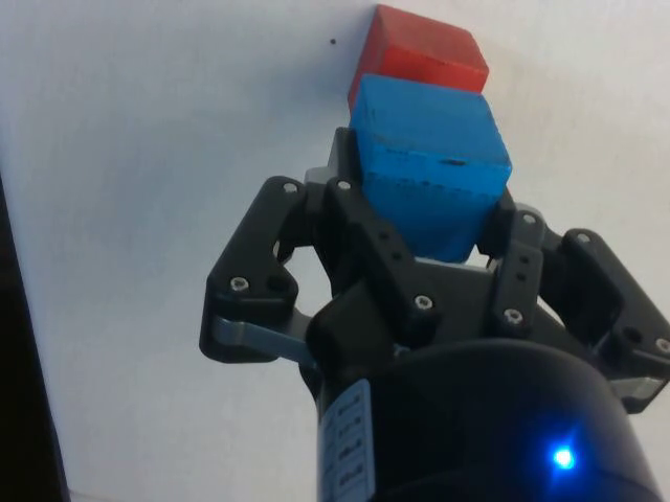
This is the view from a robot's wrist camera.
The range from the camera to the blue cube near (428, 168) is 19.1 cm.
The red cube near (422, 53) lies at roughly 26.7 cm from the camera.
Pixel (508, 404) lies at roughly 10.9 cm from the camera.
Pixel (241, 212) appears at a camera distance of 38.3 cm.
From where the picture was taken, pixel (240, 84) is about 33.0 cm away.
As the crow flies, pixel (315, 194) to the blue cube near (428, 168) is 3.5 cm.
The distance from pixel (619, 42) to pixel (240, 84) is 19.3 cm.
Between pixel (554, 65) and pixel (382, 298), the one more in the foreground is pixel (382, 298).
